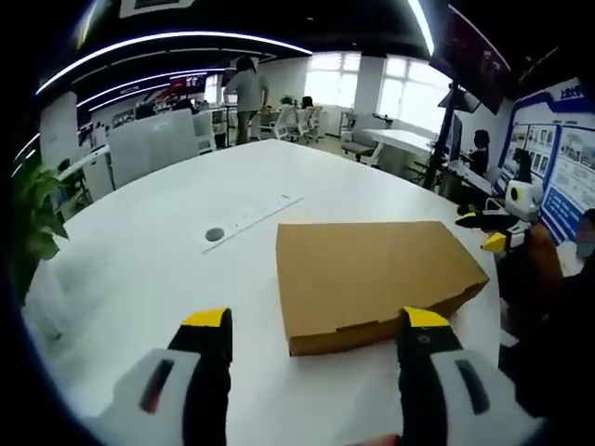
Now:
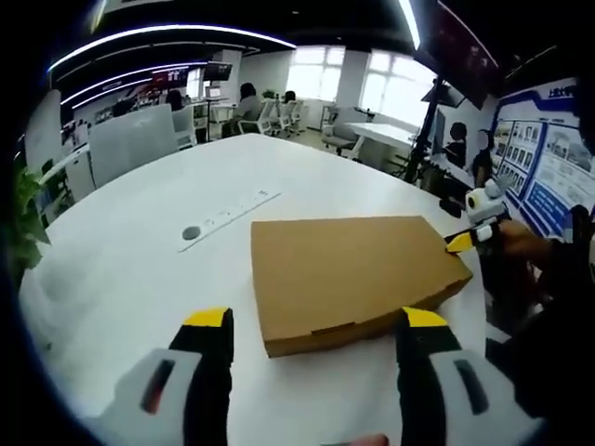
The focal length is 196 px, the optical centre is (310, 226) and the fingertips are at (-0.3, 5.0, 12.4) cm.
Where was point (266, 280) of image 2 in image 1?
[290, 281]
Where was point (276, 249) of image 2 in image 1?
[303, 251]
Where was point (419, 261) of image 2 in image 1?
[439, 265]
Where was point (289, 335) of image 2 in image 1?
[313, 333]
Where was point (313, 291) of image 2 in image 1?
[338, 291]
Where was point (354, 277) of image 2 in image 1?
[377, 279]
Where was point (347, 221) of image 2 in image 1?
[370, 226]
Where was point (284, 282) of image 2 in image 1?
[310, 281]
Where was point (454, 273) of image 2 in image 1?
[472, 277]
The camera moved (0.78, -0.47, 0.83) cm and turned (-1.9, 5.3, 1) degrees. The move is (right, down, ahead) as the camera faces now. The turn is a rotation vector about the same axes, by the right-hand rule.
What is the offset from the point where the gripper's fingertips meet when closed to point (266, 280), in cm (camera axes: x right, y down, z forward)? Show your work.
Match in image 1: (290, 281)
Lens distortion: small
Corrected for the turn = (290, 281) rotated by (1.9, -5.3, -1) degrees = (273, 275)
Disparity in x = 273 - 266 = 7 px, too small to triangulate
Depth by eye ≈ 18.3 cm
Right of the camera ≈ -4.3 cm
Down from the camera ≈ 5.3 cm
From the fingertips = (right, down, depth) - fingertips = (-4.3, 5.3, 18.3) - (-0.3, 5.0, 12.4) = (-4.0, 0.3, 5.9) cm
Between the fingers? no
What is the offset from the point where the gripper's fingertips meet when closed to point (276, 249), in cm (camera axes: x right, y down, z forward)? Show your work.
Match in image 1: (303, 251)
Lens distortion: small
Corrected for the turn = (303, 251) rotated by (1.9, -5.3, -1) degrees = (285, 245)
Disparity in x = 285 - 276 = 9 px, too small to triangulate
Depth by eye ≈ 21.8 cm
Right of the camera = (x - centre x) × depth / focal length = (276 - 310) × 21.8 / 196 = -3.8 cm
Down from the camera = (y - centre y) × depth / focal length = (249 - 226) × 21.8 / 196 = 2.6 cm
From the fingertips = (right, down, depth) - fingertips = (-3.8, 2.6, 21.8) - (-0.3, 5.0, 12.4) = (-3.5, -2.4, 9.4) cm
Between the fingers? no
